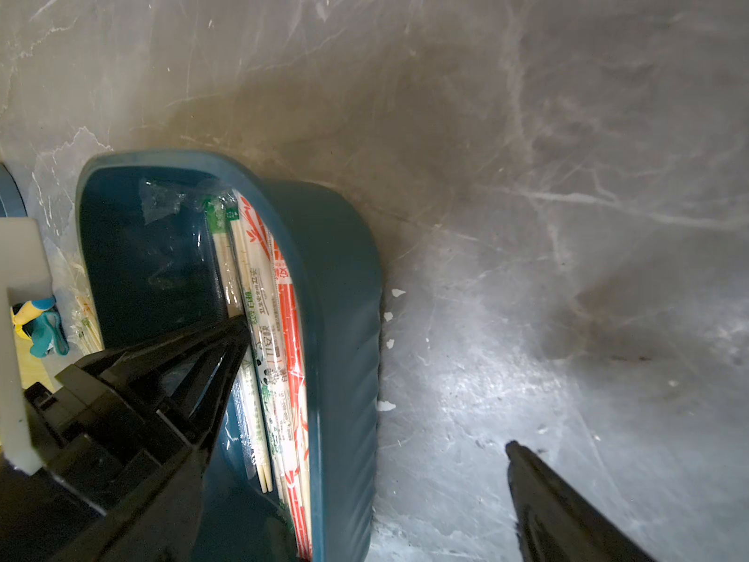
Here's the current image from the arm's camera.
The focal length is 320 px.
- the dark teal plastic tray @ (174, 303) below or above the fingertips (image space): above
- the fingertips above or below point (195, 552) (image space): above
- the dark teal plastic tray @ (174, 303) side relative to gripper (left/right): left
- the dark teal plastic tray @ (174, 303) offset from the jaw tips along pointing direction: 114 mm
